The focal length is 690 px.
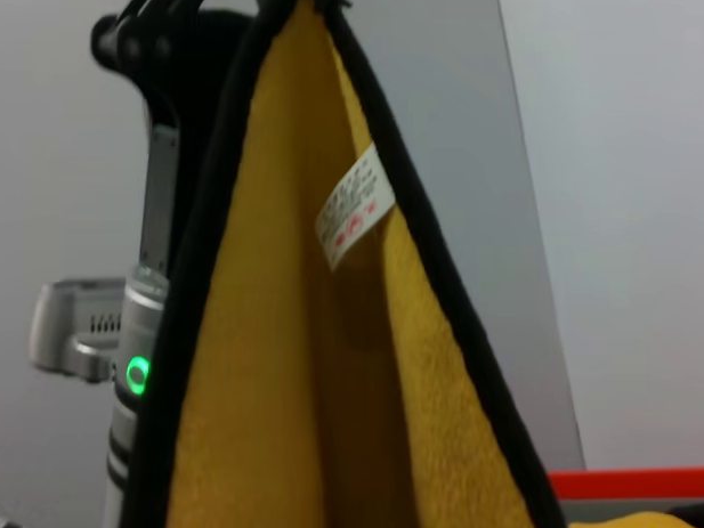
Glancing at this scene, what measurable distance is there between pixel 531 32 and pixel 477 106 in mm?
96

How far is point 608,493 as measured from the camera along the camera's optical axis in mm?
570

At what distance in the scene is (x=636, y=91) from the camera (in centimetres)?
63.8

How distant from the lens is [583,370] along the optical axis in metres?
0.740

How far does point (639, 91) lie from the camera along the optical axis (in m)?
0.635

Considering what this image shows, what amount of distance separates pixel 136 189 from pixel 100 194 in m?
0.031

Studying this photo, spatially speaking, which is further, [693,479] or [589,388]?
[589,388]

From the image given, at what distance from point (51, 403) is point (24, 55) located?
32.0 cm

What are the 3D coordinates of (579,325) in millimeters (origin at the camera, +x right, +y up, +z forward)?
(242, -66, 738)

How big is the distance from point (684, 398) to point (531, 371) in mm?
149

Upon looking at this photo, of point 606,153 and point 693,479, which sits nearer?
point 693,479

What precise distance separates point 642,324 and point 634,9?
29.1cm

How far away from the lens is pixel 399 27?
29.66 inches

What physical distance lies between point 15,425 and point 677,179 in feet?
1.982

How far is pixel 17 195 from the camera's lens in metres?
0.625

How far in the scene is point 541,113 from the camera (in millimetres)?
756

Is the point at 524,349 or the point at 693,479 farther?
the point at 524,349

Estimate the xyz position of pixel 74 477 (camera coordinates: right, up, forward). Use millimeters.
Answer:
(-233, -179, 588)

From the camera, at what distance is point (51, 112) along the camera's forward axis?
0.645 metres

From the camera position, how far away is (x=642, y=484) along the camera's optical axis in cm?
55.9

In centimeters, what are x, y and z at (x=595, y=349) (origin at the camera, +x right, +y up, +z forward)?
(25.3, -8.9, 72.1)
